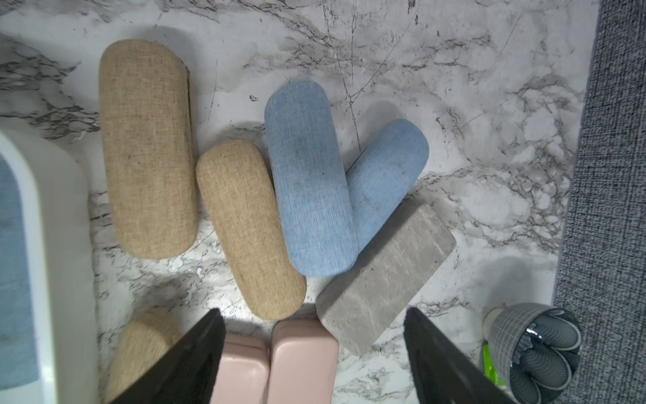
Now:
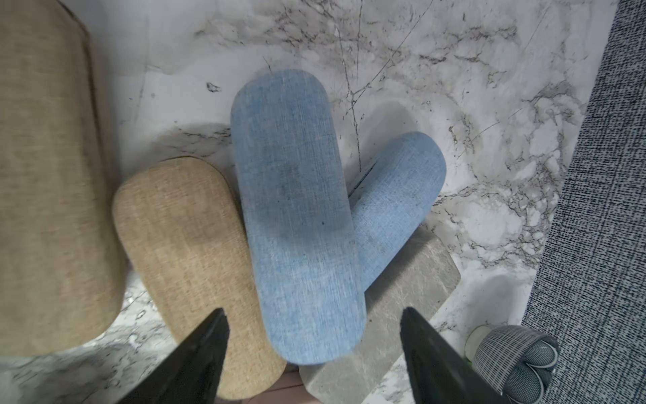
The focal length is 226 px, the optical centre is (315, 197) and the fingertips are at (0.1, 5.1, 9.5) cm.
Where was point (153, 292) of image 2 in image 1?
[216, 223]
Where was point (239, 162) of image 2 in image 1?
[269, 139]
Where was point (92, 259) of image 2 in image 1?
[185, 197]
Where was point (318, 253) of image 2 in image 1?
[320, 193]
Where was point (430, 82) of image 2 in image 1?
[414, 84]
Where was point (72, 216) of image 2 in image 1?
[178, 169]
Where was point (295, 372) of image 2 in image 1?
[313, 310]
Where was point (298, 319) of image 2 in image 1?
[308, 239]
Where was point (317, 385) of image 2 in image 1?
[330, 319]
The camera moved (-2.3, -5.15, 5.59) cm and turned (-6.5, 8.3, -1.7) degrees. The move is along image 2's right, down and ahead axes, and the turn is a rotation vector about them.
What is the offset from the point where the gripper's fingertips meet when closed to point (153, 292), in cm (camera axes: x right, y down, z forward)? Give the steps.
Same point in image 1: (216, 223)
Lens distortion: small
Without the rotation = (216, 223) rotated by (6.5, -8.3, 1.7) degrees = (174, 195)
Shift in y = 195 - 292 = -97 px
Pixels from centre = 195 - 197 = -2 px
Depth = (focal length × move down - pixels from centre × move ahead) / shift = (226 × (-5.15) - (-2) × 5.59) / (-97) = (-1163.9 - (-11.18)) / (-97) = -1152.72 / (-97) = 11.9 cm
Right of the camera ≈ -8.5 cm
Down from the camera ≈ 4.7 cm
From the fingertips = (right, down, depth) - fingertips = (-8.5, 4.7, 11.9) - (0.1, 5.1, 9.5) = (-8.6, -0.4, 2.4) cm
Would the fingertips close on that exact spot? no
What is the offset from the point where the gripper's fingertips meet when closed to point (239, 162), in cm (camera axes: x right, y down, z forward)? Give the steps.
Same point in image 1: (269, 139)
Lens distortion: small, but non-square pixels can throw off triangulation
Estimated depth ≈ 12.9 cm
Right of the camera = (x - centre x) × depth / focal length = (239 - 315) × 12.9 / 226 = -4.3 cm
Down from the camera = (y - centre y) × depth / focal length = (162 - 197) × 12.9 / 226 = -2.0 cm
From the fingertips = (right, down, depth) - fingertips = (-4.3, -2.0, 12.9) - (0.1, 5.1, 9.5) = (-4.4, -7.1, 3.4) cm
Would the fingertips close on that exact spot? no
